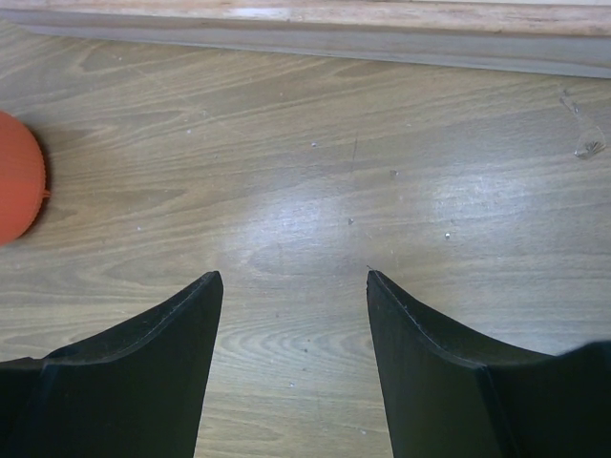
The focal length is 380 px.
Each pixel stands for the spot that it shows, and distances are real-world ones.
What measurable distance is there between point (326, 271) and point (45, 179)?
0.323 meters

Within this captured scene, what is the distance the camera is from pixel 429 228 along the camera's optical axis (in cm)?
27.1

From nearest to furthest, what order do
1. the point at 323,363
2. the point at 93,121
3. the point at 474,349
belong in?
the point at 474,349 → the point at 323,363 → the point at 93,121

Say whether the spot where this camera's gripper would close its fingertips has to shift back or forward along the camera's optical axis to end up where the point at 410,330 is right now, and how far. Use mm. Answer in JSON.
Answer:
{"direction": "back", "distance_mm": 62}

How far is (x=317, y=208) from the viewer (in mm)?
298

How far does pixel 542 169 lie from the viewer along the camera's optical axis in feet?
0.814

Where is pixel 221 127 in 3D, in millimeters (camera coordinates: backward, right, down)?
(-327, -75, -91)

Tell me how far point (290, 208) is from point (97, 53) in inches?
10.46

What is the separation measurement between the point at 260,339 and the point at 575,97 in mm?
287

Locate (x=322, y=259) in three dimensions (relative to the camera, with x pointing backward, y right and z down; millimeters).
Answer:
(-296, 11, 22)

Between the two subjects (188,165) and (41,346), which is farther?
(41,346)

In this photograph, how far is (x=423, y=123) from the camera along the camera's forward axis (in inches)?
10.76

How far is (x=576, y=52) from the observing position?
0.705ft

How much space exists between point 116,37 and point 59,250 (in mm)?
222

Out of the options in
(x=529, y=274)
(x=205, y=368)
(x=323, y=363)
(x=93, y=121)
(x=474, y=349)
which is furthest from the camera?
(x=93, y=121)

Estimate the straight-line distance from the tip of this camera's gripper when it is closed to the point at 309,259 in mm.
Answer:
151

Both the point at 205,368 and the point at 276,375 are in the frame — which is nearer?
the point at 205,368

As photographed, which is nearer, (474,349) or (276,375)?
(474,349)

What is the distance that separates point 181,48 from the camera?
1.124 ft

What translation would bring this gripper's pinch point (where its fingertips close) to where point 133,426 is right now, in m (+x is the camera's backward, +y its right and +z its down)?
(0.076, -0.028, 0.019)

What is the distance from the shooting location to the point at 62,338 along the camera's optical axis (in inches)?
15.14

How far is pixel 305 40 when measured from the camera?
0.276 meters

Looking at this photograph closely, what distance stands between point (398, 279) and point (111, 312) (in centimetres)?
27.7

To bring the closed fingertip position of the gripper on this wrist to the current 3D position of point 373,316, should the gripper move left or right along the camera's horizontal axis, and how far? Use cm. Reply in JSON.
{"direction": "right", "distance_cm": 3.0}

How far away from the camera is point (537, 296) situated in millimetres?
248

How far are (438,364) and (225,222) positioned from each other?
0.903ft

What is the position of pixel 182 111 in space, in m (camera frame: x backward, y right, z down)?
(-0.341, -0.115, -0.110)
